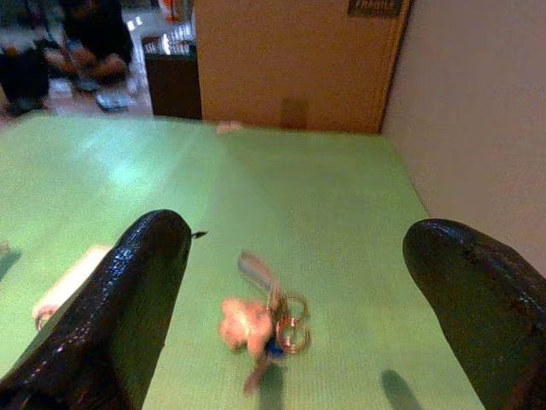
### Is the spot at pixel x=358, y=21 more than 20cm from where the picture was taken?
Yes

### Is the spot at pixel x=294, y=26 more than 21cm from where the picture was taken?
Yes

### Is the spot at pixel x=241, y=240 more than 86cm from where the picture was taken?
No

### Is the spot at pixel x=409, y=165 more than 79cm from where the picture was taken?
No

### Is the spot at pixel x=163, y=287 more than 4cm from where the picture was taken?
Yes

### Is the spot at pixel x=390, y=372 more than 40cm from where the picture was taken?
No

